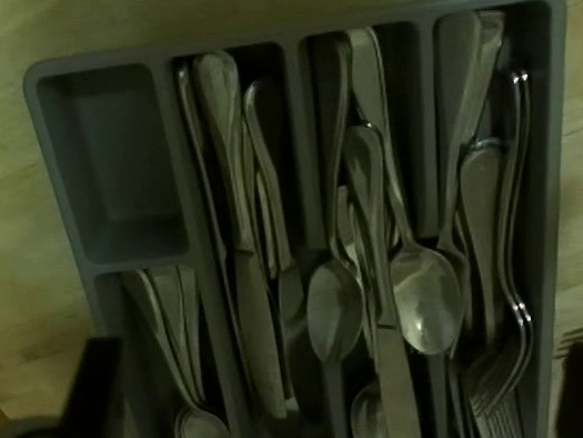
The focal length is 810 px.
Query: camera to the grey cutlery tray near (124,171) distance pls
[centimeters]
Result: Roughly 46.8 cm from the viewpoint.
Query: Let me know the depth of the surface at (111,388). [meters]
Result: Close to 0.131 m.
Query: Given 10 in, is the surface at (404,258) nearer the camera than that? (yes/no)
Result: No
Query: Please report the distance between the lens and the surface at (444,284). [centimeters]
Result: Maybe 47.2 cm.
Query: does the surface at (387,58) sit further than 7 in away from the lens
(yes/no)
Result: Yes
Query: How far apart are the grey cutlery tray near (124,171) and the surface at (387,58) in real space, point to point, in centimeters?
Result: About 15.8 cm.
